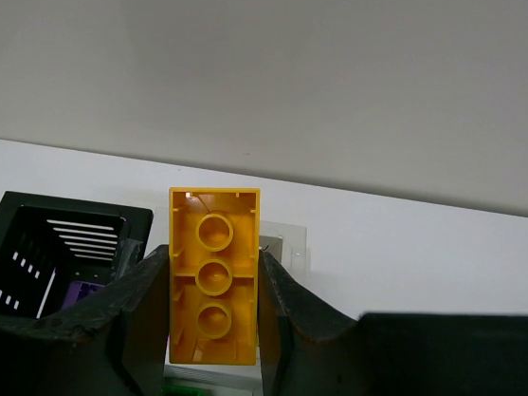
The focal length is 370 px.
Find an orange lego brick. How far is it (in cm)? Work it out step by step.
Position in the image: (213, 239)
Endpoints: (214, 188), (214, 363)
Size in the image = 363 − 188 = 175 px
Actual size ≈ 6.3 cm
Depth = focal length × actual size / size in the image = 370 × 6.3 / 175 = 13.3 cm
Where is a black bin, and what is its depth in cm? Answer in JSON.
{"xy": [49, 251], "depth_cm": 30.6}
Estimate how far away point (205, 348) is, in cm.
13.4
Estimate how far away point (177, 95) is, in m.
0.345
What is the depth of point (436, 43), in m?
0.266
